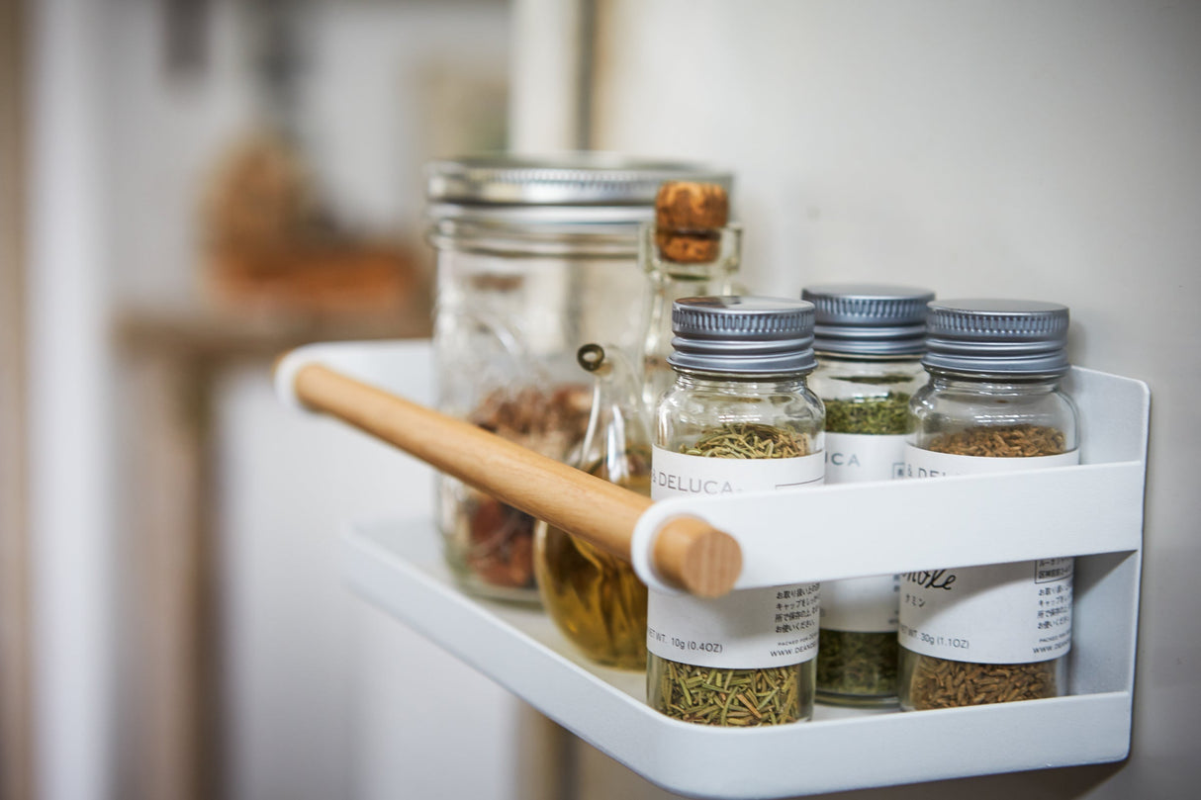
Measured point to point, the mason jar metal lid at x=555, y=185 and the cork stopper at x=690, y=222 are 5.9 cm apart.
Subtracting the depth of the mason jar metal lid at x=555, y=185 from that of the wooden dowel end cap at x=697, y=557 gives -16.3 cm.
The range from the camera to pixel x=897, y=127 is 53.8 cm.
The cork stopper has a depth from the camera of 51.4 cm.
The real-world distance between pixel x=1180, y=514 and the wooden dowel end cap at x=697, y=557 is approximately 13.7 cm.
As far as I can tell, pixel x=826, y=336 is 48.9 cm from the camera.
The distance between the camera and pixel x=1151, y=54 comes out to 46.0 cm.
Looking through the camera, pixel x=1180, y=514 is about 45.5 cm away.
